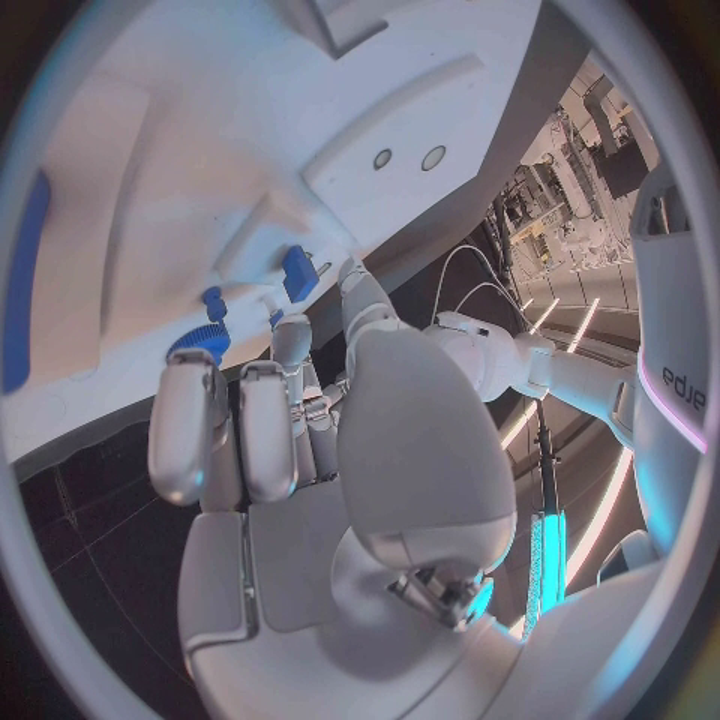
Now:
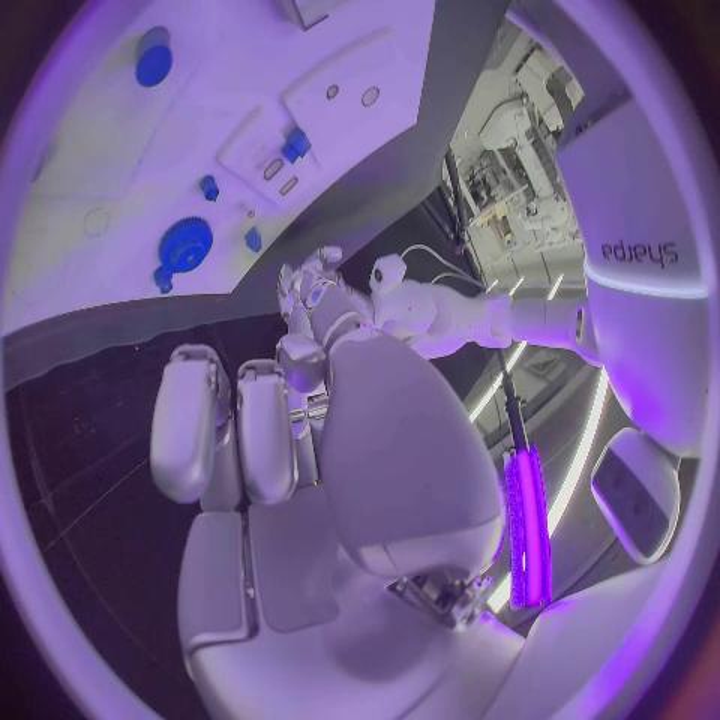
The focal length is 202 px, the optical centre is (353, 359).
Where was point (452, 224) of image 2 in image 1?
[494, 259]
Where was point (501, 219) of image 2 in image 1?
[538, 238]
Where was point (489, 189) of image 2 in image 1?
[524, 205]
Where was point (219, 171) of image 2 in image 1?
[224, 283]
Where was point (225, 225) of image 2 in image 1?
[244, 320]
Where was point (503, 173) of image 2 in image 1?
[538, 189]
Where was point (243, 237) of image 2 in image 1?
[268, 321]
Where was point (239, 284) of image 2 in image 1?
[266, 350]
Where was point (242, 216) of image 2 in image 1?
[263, 307]
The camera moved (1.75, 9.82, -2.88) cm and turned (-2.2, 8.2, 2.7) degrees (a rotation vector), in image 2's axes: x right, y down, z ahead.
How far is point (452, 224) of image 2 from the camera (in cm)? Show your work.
Same point in image 1: (494, 259)
Lens distortion: too large to triangulate
Depth ≈ 66.0 cm
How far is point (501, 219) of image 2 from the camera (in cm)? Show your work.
Same point in image 1: (538, 238)
Lens distortion: too large to triangulate
Depth ≈ 220.3 cm
